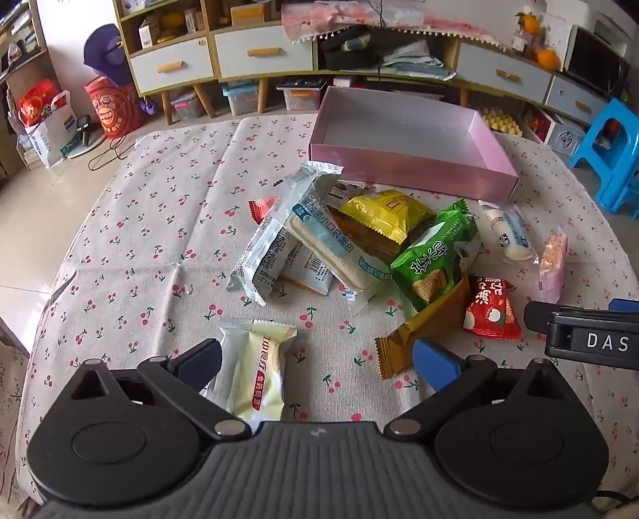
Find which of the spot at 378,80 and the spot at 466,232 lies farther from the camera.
The spot at 378,80
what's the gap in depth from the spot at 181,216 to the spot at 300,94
710 millimeters
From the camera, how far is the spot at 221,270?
259 millimeters
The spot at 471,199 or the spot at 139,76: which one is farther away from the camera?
The spot at 139,76
